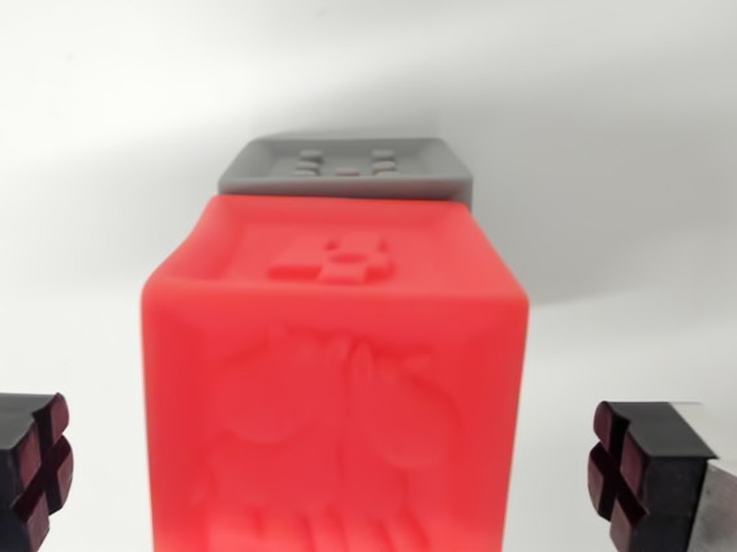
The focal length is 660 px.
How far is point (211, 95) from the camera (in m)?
0.186
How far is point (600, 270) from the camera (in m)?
0.199
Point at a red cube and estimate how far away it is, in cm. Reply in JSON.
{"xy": [335, 340], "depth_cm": 9.2}
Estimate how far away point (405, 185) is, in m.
0.140
